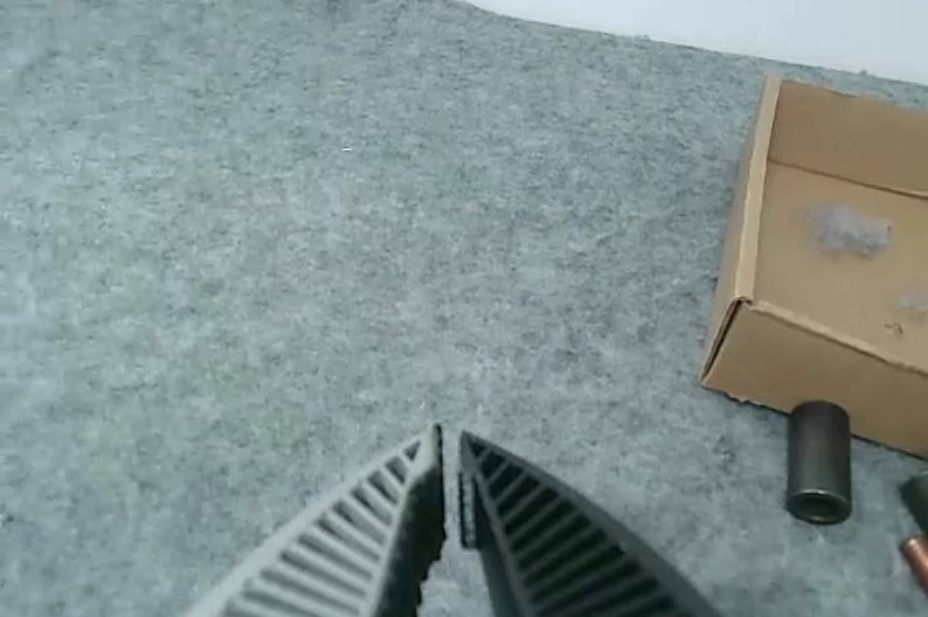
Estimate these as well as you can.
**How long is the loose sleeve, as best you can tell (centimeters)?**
approx. 3.5 cm

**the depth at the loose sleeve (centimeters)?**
approx. 20.9 cm

